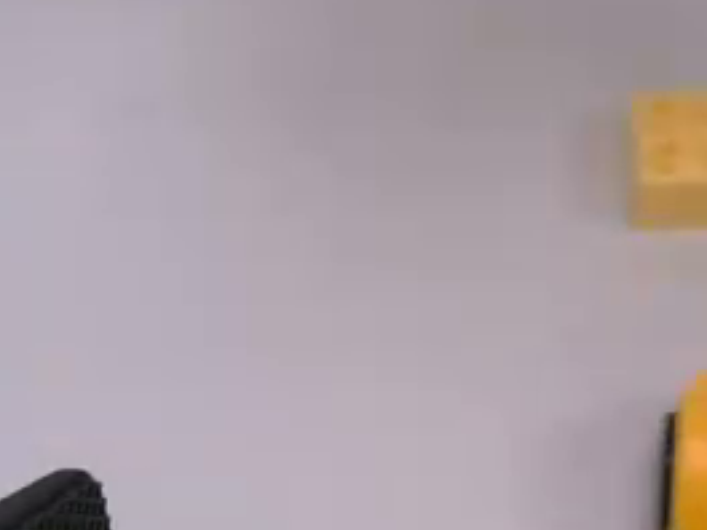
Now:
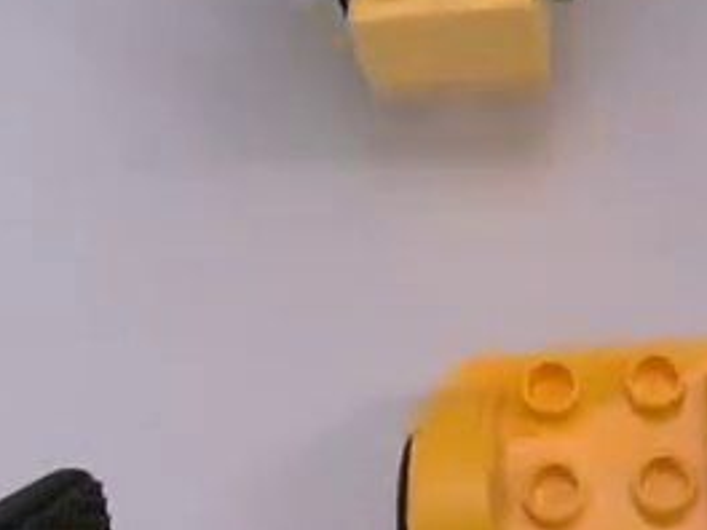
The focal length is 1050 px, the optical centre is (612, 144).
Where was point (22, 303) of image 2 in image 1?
[368, 299]
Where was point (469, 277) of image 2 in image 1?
[694, 325]
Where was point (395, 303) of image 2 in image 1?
[639, 336]
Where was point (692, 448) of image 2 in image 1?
out of view
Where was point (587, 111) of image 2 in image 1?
out of view
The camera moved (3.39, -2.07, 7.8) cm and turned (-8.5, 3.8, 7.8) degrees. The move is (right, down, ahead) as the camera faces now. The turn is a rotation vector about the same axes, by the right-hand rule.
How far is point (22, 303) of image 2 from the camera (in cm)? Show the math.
In image 1: (368, 299)
Lens distortion: small
Corrected for the turn = (368, 299) rotated by (8.5, -3.8, -7.8) degrees = (310, 180)
Shift in x = 310 − 22 = 288 px
Pixels from centre = 310 − 612 = -302 px
Depth = (focal length × move right − pixels from centre × move ahead) ÷ shift = (1050 × 3.39 − (-302) × 7.8) ÷ 288 = (3559.5 − (-2355.6)) ÷ 288 = 5915.1 ÷ 288 = 20.5 cm
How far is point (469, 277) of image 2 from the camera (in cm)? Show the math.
In image 1: (694, 325)
Lens distortion: small
Corrected for the turn = (694, 325) rotated by (8.5, -3.8, -7.8) degrees = (637, 160)
Shift in x = 637 − 469 = 168 px
Pixels from centre = 637 − 612 = 25 px
Depth = (focal length × move right − pixels from centre × move ahead) ÷ shift = (1050 × 3.39 − 25 × 7.8) ÷ 168 = (3559.5 − 195) ÷ 168 = 3364.5 ÷ 168 = 20.0 cm
